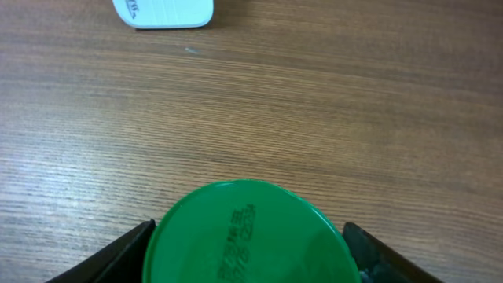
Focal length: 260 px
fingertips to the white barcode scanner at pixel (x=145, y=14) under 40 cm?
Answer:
yes
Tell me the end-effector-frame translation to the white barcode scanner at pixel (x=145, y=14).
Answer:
It's 9.8 cm to the left, 8.0 cm up and 19.3 cm forward in the gripper's frame.
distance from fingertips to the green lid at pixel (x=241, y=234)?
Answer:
1.7 cm, roughly.
